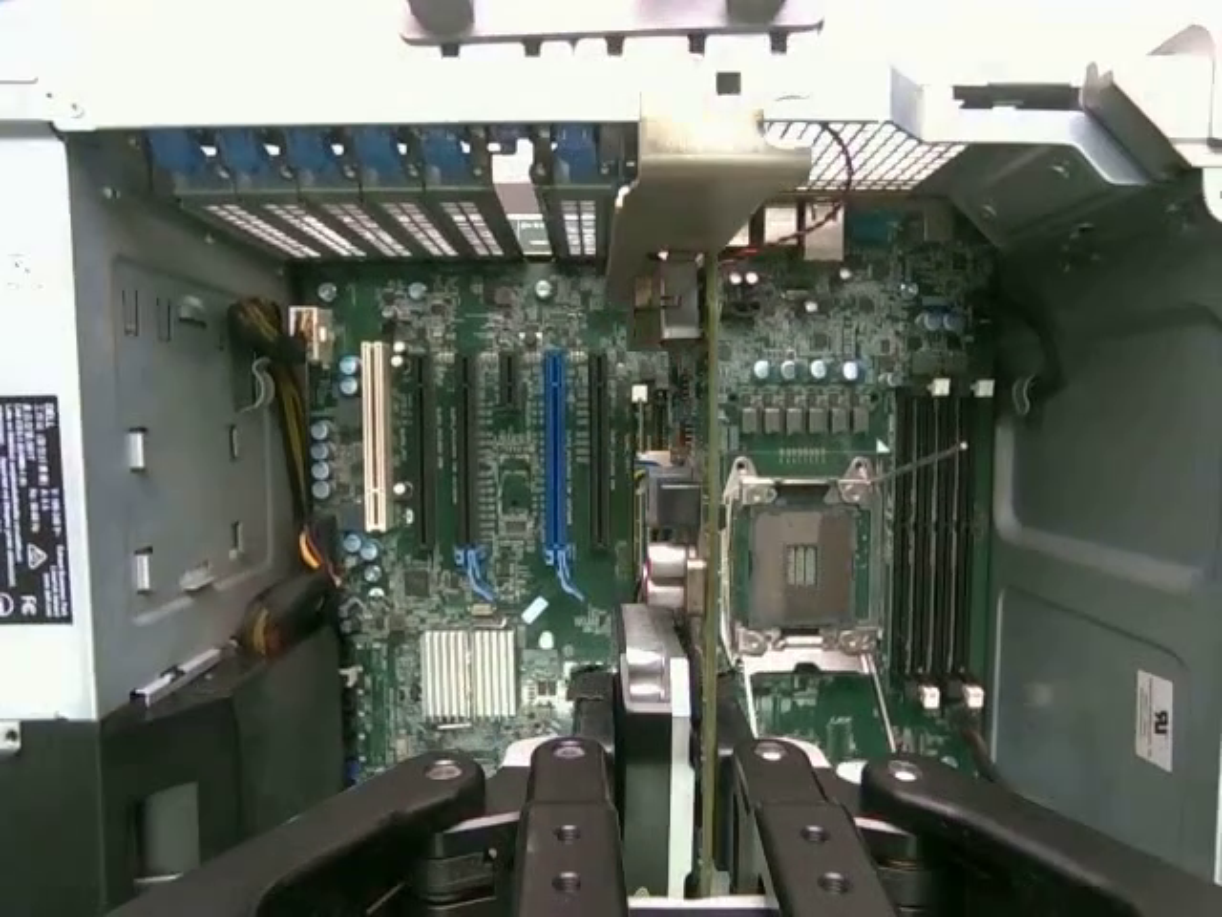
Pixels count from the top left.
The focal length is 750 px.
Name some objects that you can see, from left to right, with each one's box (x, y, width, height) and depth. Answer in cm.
- black cable bundle: [227, 298, 111, 357], 29.0 cm
- green computer motherboard: [300, 212, 691, 567], 34.8 cm
- white expansion slot: [361, 342, 30, 191], 33.2 cm
- black RAM slot: [411, 355, 28, 199], 33.9 cm
- silver heatsink: [420, 629, 97, 93], 35.0 cm
- black RAM slot: [454, 355, 25, 191], 34.2 cm
- blue expansion slot: [542, 352, 42, 248], 34.0 cm
- black RAM slot: [588, 353, 23, 197], 34.2 cm
- black RAM slot: [892, 394, 23, 282], 34.9 cm
- black RAM slot: [913, 399, 23, 277], 34.7 cm
- black RAM slot: [922, 397, 23, 279], 35.0 cm
- black RAM slot: [932, 397, 28, 279], 34.4 cm
- black RAM slot: [951, 397, 36, 277], 34.9 cm

